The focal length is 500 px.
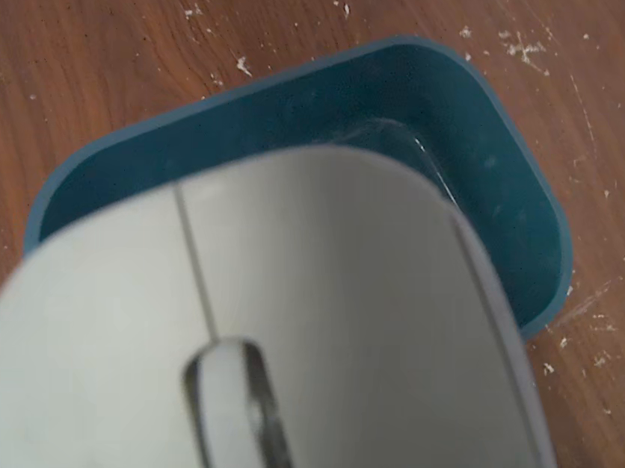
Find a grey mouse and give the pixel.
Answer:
[263,440]

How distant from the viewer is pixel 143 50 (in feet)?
1.01

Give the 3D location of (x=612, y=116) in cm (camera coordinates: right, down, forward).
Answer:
(24.1, -8.7, 39.5)

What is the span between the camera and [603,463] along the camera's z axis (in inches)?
11.85

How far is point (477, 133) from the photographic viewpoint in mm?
286

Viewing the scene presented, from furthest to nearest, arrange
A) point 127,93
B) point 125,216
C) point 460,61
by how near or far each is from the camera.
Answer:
point 127,93
point 460,61
point 125,216

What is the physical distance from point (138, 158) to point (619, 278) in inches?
12.79

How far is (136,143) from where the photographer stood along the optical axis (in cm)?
22.3

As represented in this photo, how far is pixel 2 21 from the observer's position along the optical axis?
0.29 metres

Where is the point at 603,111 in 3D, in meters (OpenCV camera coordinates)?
(0.233, -0.090, 0.394)

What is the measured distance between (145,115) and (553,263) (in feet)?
0.78

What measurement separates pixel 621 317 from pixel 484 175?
0.15m

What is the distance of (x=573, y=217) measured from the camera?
0.35 metres

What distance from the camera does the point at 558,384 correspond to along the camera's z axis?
0.31 m

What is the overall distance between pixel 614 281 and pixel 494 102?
170 mm

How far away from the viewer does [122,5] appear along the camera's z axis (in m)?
0.32

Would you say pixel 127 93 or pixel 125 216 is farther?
pixel 127 93
